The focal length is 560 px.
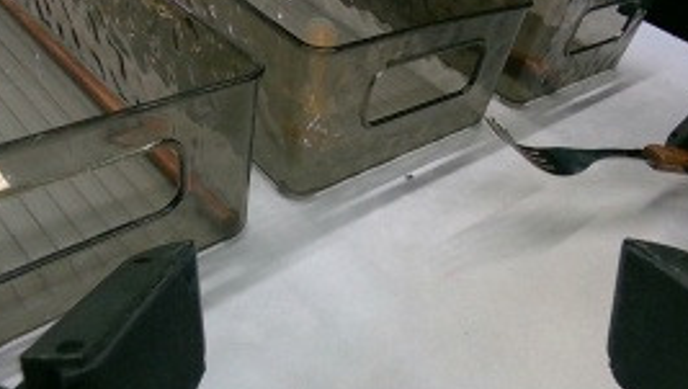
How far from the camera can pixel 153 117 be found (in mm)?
170

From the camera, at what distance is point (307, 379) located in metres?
0.192

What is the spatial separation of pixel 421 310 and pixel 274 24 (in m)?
0.127

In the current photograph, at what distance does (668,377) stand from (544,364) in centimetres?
14.1

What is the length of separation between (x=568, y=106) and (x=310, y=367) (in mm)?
279

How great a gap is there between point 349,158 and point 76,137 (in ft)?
0.444

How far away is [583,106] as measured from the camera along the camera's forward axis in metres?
0.389

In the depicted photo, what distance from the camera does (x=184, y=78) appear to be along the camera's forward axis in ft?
0.775

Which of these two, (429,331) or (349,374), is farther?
(429,331)

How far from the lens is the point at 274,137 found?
0.253 meters

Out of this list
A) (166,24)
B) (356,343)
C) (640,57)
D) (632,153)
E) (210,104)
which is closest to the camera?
(210,104)

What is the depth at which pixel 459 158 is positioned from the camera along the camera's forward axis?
31.3 centimetres

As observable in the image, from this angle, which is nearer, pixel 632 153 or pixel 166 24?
pixel 166 24

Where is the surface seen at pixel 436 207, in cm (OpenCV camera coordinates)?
(4.6, 0.7, 27.7)

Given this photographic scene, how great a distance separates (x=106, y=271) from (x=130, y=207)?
5.0 centimetres

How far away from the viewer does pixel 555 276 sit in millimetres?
253

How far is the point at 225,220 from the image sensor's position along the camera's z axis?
8.91 inches

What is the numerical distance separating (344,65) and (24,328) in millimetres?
147

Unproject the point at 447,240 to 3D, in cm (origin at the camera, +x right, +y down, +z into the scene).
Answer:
(4.8, 2.2, 25.9)

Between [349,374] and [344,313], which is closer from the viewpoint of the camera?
[349,374]

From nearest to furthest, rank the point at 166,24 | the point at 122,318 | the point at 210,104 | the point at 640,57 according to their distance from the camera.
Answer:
the point at 122,318 < the point at 210,104 < the point at 166,24 < the point at 640,57

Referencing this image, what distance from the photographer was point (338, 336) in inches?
8.22

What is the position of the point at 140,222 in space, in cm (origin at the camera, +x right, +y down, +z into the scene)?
(-6.9, 1.0, 19.2)
